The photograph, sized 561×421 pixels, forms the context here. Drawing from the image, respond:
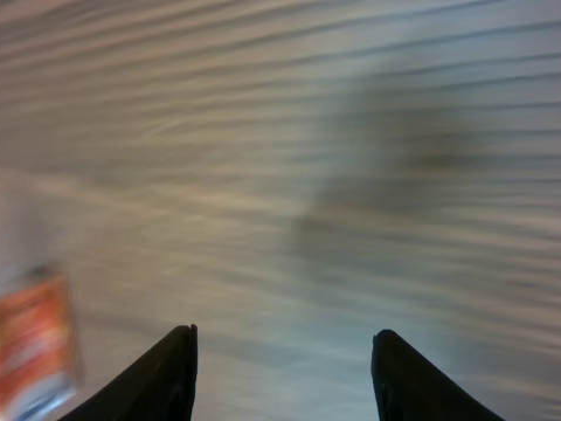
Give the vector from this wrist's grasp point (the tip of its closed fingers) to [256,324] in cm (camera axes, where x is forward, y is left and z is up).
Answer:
(8.2, 1.3, -1.9)

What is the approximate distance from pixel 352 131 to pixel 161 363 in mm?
106

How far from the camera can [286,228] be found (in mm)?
162

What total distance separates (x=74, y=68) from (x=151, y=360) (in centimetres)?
15.7

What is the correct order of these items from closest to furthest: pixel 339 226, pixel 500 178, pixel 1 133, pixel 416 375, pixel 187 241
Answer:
1. pixel 416 375
2. pixel 500 178
3. pixel 339 226
4. pixel 187 241
5. pixel 1 133

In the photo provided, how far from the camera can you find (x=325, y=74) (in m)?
0.144

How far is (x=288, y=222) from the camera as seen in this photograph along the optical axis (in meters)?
0.161

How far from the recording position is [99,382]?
21.7 centimetres

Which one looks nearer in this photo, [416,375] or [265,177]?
[416,375]

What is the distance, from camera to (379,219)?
0.490 feet

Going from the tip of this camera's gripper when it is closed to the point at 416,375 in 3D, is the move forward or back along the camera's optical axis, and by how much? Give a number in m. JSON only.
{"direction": "back", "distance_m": 0.027}

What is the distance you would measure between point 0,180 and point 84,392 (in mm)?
129

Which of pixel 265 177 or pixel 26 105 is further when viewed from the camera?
pixel 26 105

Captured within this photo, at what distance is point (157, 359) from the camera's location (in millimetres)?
74

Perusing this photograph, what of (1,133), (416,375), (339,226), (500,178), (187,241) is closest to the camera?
(416,375)

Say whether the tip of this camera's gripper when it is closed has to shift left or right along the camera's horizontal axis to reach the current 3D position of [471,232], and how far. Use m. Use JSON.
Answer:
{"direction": "right", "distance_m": 0.070}

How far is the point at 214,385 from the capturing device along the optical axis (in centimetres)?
19.3

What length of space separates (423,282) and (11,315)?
19.0cm

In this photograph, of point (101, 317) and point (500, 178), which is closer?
point (500, 178)

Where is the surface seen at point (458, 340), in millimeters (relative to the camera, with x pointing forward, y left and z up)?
(150, -72, -52)

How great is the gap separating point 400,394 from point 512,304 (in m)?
0.094

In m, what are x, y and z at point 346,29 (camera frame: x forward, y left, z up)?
(0.138, -0.024, 0.066)

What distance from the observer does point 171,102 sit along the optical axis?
0.165 meters

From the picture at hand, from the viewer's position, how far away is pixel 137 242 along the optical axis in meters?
0.187

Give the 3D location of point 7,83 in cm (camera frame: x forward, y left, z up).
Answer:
(19.0, 13.6, 6.3)

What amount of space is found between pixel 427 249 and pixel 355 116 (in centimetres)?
5.8

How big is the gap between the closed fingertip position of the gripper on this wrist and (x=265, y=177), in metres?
0.081
